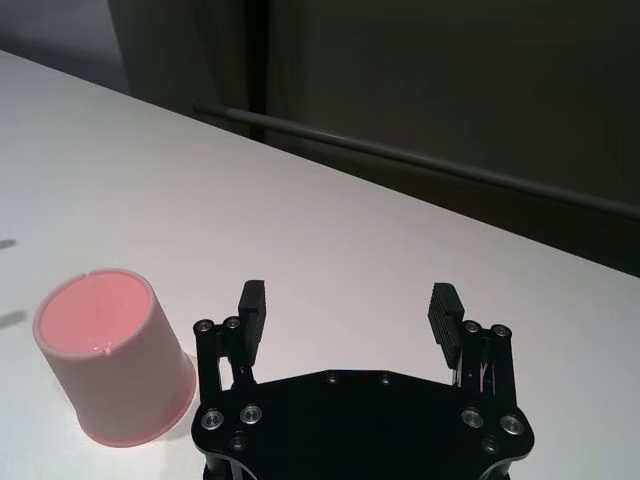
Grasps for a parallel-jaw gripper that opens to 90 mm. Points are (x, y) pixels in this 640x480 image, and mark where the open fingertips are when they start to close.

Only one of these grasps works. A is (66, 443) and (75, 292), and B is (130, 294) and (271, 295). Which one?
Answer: A

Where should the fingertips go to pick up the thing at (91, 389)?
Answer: [[34, 396], [186, 316]]

